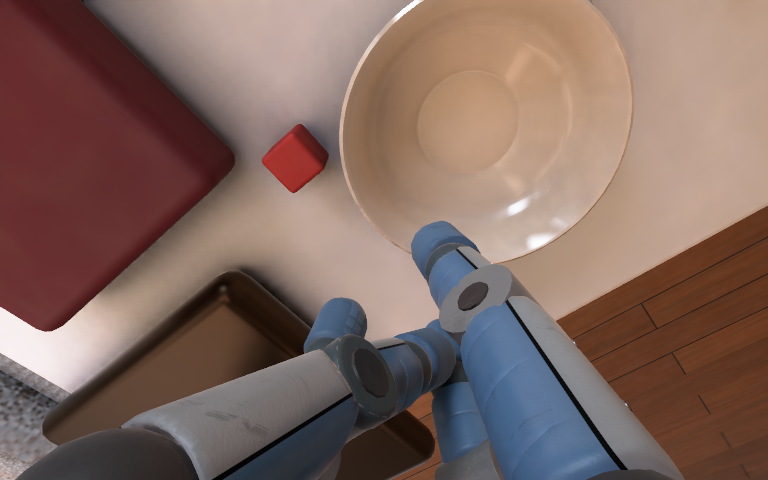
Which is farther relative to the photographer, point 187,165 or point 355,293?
point 355,293

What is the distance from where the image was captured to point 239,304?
0.912 ft

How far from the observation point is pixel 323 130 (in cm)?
25.3

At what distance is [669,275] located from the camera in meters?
1.25

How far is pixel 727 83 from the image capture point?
241 mm

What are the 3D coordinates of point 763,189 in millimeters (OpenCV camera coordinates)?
(260, -35, 274)

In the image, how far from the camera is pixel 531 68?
8.82 inches

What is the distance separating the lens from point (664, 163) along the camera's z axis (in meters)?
0.27

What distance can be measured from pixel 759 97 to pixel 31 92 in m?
0.40

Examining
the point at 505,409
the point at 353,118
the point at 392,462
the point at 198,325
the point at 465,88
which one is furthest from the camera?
the point at 392,462

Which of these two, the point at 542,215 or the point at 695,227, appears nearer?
the point at 542,215

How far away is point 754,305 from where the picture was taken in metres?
1.31

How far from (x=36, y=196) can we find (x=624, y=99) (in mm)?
314

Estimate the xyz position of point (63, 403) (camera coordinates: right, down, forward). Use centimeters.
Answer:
(-27.3, 13.9, 34.0)

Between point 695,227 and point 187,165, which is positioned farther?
point 695,227

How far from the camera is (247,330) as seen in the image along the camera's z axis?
0.938 feet

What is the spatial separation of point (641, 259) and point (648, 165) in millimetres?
76

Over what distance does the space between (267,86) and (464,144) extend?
0.12m

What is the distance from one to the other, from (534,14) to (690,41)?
0.350 ft

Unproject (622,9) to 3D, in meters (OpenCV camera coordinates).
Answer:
(0.132, -0.128, 0.222)

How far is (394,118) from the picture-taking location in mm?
237

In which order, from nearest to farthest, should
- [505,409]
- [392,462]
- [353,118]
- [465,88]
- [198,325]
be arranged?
1. [505,409]
2. [353,118]
3. [465,88]
4. [198,325]
5. [392,462]

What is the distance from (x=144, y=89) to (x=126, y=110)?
0.065 feet
